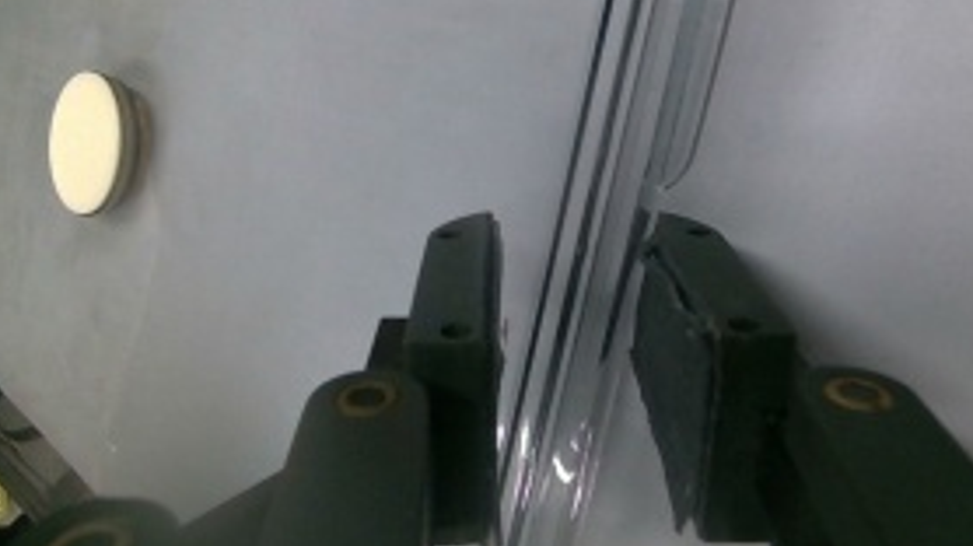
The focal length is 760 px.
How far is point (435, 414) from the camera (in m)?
0.074
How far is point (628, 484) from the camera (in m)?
0.104
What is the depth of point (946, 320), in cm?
8.6
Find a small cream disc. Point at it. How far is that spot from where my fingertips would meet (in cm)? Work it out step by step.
Where the fingertips would meet: at (559, 273), depth ≈ 11.2 cm
Small cream disc: at (89, 138), depth ≈ 18.6 cm
Forward = object depth - fingertip depth = 18.6 - 11.2 = 7.4 cm
Right of the fingertips ≈ -10.9 cm
Down from the fingertips ≈ -2.9 cm
Distance = √(forward² + right² + down²) = √(7.4² + (-10.9)² + (-2.9)²) = 13.5 cm
